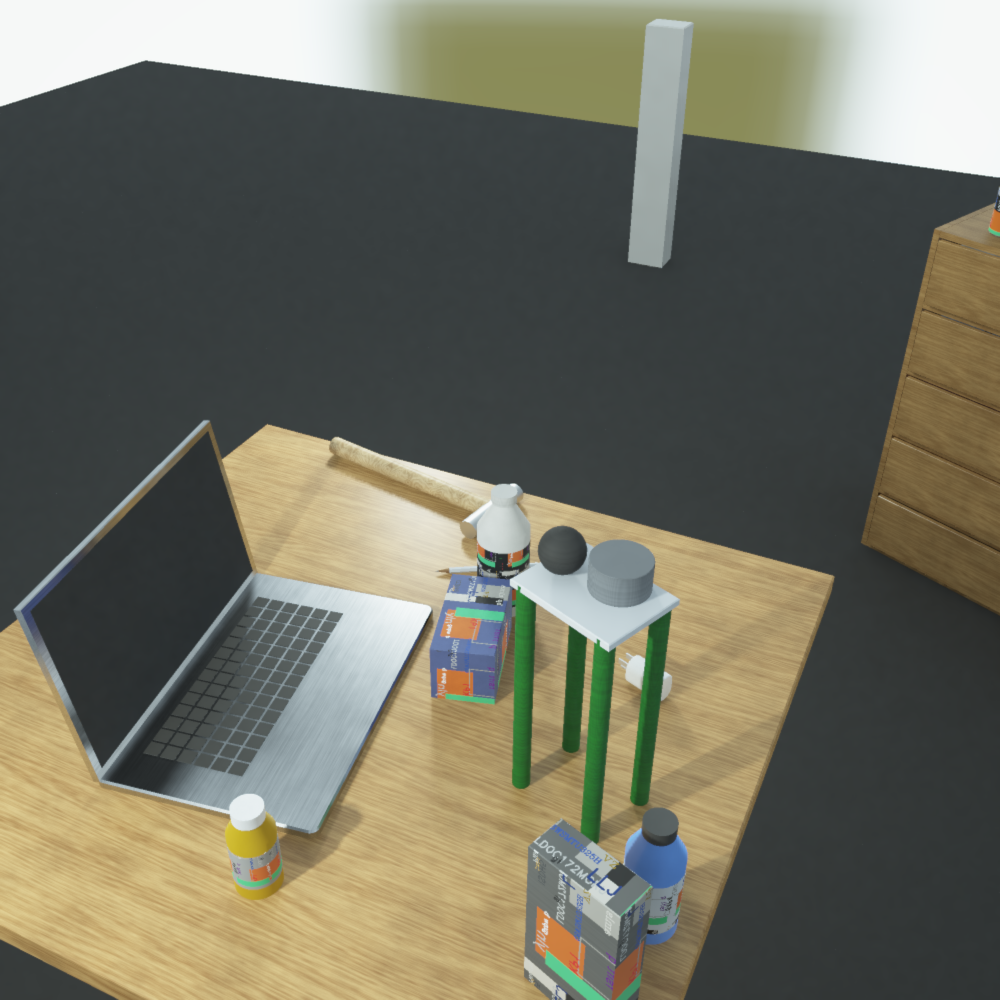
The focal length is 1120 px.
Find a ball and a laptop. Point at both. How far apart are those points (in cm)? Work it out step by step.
Ball: at (562, 550), depth ≈ 97.0 cm
Laptop: at (212, 655), depth ≈ 127.1 cm
Gap in the image plane ≈ 40.2 cm
Depth gap = 127.1 - 97.0 = 30.1 cm
Straight-line distance = sqrt(gap in the image plane^2 + depth gap^2) = sqrt(40.2^2 + 30.1^2) = 50.2 cm
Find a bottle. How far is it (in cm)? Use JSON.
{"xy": [659, 869], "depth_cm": 93.2}
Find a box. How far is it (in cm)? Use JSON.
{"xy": [583, 919], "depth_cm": 84.7}
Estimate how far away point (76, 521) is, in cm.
274.1
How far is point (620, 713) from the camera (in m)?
1.218
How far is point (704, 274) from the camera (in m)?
4.040
